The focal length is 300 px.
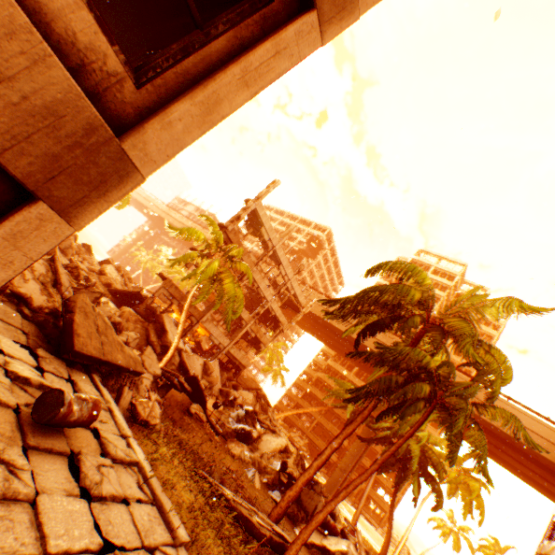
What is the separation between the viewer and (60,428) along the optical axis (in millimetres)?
5180

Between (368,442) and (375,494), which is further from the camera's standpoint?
(375,494)

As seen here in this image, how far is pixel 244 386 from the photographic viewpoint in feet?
108

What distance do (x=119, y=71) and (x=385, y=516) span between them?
211 feet

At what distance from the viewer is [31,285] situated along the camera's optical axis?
8812 mm

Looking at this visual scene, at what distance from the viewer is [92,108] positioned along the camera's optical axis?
2062mm

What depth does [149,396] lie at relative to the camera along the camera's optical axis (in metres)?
9.21

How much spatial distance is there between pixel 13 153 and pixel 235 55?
195 centimetres

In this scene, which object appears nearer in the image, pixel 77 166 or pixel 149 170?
pixel 77 166

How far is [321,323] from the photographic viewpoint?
46.6 m

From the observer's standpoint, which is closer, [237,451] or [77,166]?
[77,166]

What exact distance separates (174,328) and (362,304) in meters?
14.1

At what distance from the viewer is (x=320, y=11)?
2.98 m

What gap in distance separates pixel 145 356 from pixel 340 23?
548 inches

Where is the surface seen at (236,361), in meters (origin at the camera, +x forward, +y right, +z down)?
(30.33, -4.12, 8.56)

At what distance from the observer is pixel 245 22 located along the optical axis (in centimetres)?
266

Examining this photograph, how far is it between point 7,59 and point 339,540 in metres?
17.8

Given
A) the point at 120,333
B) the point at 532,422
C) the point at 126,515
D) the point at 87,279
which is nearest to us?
the point at 126,515

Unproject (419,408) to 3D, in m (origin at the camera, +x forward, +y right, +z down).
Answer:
(9.06, 4.34, 4.03)

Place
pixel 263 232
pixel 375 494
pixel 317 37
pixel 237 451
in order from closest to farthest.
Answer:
pixel 317 37 < pixel 237 451 < pixel 263 232 < pixel 375 494

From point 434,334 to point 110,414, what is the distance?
10525 millimetres

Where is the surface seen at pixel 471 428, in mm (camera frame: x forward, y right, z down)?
(9329, 6124, 4779)

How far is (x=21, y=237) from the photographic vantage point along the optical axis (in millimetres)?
2082
